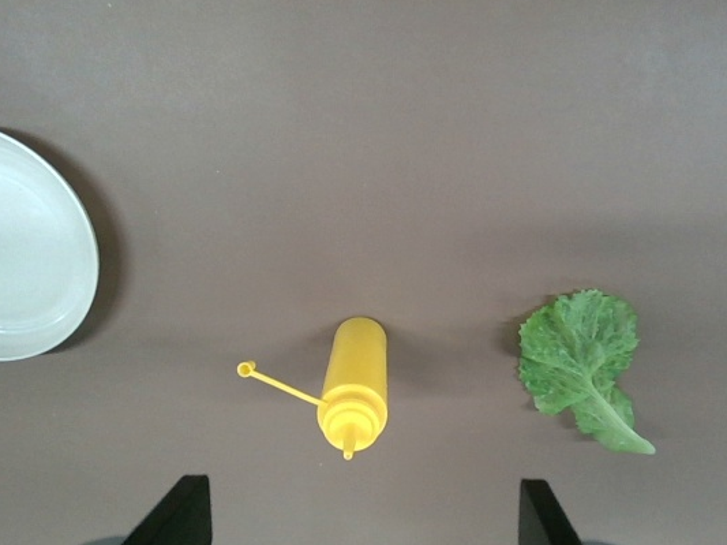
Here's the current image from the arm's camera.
> Which way — left or right — should the gripper slide to avoid the leaf?
left
> Hey, the gripper's getting a bit close to the yellow squeeze bottle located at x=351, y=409 — which way should it scoot sideways to back off?
right
> After a forward step of 20 cm, would the gripper's fingertips sit beyond the leaf? Write 1 for yes and 0 for no.
0
